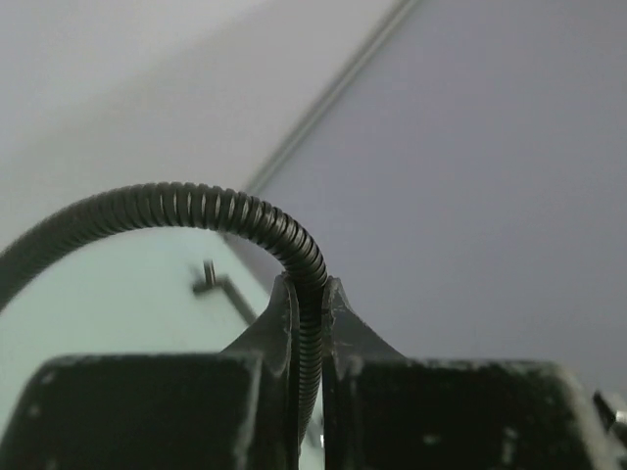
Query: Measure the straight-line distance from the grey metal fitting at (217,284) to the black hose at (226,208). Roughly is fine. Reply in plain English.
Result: Somewhere around 28 inches.
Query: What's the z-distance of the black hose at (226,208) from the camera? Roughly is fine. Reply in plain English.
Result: I'd say 4 inches.
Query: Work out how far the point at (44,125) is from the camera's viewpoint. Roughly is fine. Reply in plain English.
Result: The camera is 16 inches from the point at (44,125).
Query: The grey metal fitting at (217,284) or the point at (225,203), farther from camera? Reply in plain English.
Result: The farther one is the grey metal fitting at (217,284).
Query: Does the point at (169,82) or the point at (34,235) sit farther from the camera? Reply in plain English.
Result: The point at (169,82) is the more distant one.
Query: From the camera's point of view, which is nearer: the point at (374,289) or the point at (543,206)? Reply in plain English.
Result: The point at (543,206) is closer.
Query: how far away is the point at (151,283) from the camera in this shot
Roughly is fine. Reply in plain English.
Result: It's about 28 inches away.
